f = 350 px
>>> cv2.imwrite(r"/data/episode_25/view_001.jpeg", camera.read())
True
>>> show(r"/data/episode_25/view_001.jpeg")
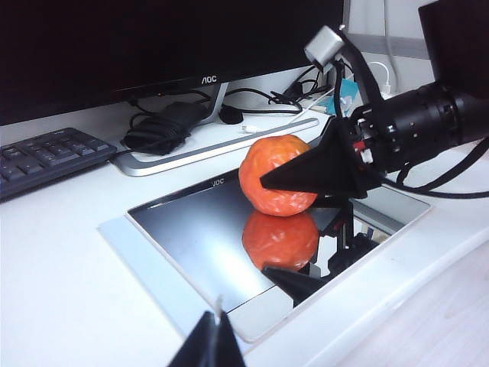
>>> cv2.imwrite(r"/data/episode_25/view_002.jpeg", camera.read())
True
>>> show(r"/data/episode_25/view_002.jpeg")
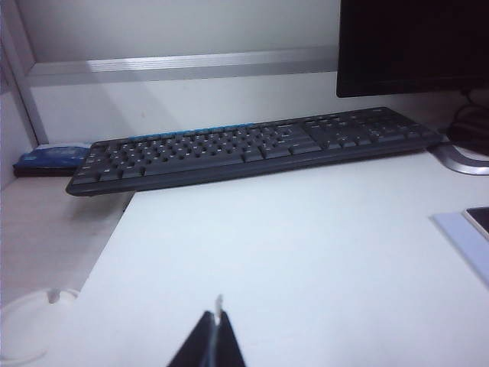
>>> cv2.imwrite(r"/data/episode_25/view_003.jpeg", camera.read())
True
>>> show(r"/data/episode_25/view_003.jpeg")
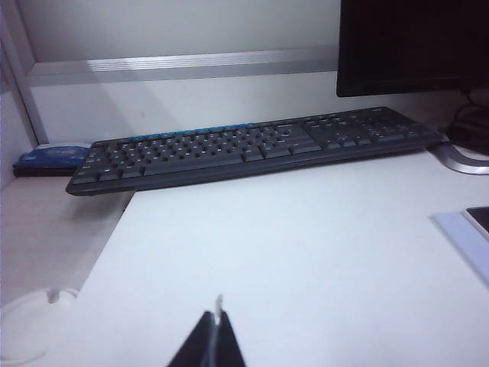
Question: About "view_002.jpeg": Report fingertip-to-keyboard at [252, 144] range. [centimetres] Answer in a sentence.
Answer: The distance from the fingertips to the keyboard at [252, 144] is 35.0 cm.

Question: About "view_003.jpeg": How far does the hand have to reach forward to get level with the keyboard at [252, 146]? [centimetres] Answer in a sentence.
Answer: The approach depth from the fingertips to the keyboard at [252, 146] is about 33.2 cm.

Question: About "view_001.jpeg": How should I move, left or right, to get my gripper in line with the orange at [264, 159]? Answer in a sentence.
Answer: Relative to the end effector, the orange at [264, 159] falls on the right.

